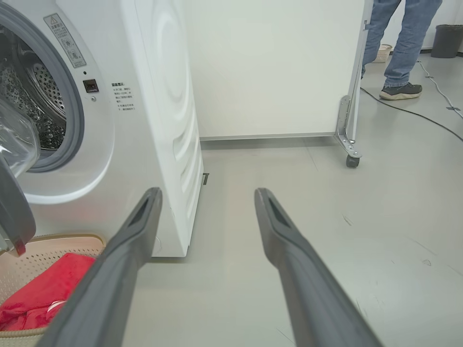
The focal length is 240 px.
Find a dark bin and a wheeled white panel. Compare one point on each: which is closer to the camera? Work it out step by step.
Dark bin: pixel (449, 41), depth: about 186.3 cm
Wheeled white panel: pixel (276, 72), depth: about 85.5 cm
Comparison: 85.5 < 186.3
Answer: wheeled white panel
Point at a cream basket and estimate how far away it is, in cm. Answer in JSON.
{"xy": [55, 240], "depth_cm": 55.4}
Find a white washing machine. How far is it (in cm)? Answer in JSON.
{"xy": [150, 121], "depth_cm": 40.3}
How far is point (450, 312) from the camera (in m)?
0.433
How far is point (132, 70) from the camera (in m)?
0.357
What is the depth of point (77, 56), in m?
0.368
